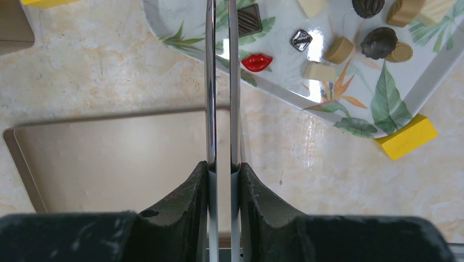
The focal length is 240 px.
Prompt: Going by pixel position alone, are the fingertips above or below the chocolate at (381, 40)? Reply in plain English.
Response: The fingertips appear below the chocolate at (381, 40) in the picture.

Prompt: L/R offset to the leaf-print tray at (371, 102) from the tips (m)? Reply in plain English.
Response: The lateral shift required before the jaws line up with the leaf-print tray at (371, 102) is 0.157 metres right.

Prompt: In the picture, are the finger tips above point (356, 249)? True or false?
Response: True.

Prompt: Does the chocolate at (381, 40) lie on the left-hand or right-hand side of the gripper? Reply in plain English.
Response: Aligning the TCP with the chocolate at (381, 40) requires a shift to the right.

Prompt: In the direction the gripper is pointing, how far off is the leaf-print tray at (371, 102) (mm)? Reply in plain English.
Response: The gripper's remaining advance to be level with the leaf-print tray at (371, 102) is 112 millimetres.

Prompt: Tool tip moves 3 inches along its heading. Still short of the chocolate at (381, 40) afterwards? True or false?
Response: true

